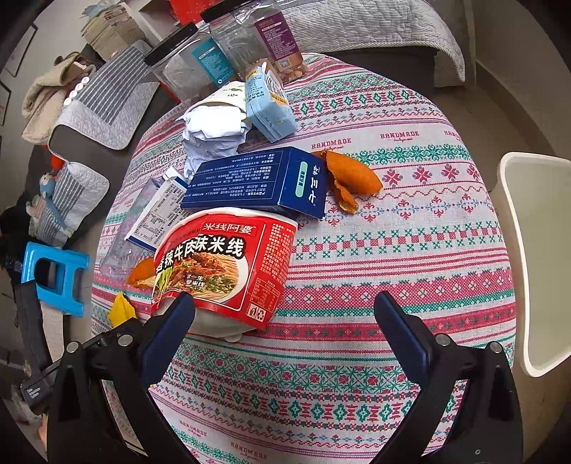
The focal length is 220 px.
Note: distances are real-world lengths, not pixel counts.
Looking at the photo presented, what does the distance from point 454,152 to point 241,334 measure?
0.254m

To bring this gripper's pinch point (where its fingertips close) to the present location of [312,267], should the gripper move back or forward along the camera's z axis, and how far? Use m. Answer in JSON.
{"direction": "forward", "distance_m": 0.043}

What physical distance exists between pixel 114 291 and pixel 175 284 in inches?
9.75

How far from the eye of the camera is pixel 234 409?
5.91 inches

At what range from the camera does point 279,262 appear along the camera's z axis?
15.6 cm

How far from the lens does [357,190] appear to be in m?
0.170

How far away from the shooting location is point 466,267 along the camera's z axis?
0.406 ft

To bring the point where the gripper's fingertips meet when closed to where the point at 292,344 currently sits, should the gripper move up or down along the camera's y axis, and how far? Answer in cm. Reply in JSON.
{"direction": "down", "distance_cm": 5.0}

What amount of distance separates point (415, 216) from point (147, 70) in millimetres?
1214

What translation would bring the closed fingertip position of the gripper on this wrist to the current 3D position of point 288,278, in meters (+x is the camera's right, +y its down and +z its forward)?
(0.001, 0.000, 0.046)

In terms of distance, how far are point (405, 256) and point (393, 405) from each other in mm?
117

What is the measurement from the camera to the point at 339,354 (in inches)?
5.59

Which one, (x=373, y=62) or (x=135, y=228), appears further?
(x=373, y=62)

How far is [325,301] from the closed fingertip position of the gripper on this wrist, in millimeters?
46

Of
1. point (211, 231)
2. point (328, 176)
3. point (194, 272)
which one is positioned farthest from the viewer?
point (328, 176)

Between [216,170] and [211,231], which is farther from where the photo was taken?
[216,170]

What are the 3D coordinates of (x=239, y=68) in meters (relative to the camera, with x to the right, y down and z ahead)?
(-0.065, -0.233, 0.243)

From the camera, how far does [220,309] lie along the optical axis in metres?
0.121

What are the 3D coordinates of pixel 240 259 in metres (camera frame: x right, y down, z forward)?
(-0.030, 0.017, 0.144)

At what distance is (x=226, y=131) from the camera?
0.185 m

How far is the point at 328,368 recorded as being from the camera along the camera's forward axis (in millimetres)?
140

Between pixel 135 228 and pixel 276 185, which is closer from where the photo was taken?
pixel 276 185

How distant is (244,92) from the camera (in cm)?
21.6

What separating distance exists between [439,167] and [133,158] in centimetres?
55.4

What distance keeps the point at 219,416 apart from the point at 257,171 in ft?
0.767

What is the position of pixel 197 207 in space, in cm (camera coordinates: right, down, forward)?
(-8.2, -2.4, 19.2)

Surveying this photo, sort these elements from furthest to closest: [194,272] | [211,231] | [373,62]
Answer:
[373,62] > [211,231] > [194,272]
